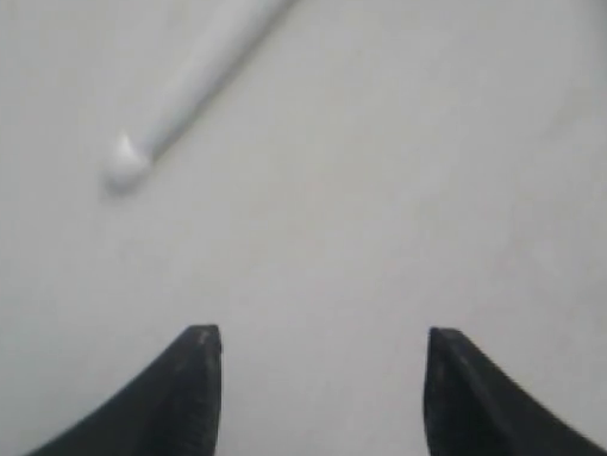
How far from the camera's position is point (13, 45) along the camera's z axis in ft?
0.757

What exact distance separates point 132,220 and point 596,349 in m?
0.171

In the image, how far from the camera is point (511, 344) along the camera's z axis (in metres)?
0.188

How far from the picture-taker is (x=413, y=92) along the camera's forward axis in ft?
0.576

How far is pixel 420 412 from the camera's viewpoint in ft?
0.685

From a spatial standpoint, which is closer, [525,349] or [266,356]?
[525,349]

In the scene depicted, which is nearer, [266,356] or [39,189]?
[266,356]

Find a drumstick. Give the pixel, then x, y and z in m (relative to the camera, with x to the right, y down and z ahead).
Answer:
(199,67), at (-0.036, -0.055, 0.201)

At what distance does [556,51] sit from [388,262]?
0.082m

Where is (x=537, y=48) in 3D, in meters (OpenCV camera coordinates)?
(0.064, -0.049, 0.159)

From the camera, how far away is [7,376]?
292mm

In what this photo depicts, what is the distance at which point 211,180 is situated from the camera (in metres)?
0.214

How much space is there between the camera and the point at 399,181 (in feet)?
0.611

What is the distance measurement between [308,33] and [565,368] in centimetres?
13.2

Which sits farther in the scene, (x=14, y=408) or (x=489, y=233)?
(x=14, y=408)

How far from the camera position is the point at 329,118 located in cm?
18.9

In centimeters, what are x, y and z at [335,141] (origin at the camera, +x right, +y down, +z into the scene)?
(1.0, -2.8, 19.0)

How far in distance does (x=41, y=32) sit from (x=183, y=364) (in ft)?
0.581
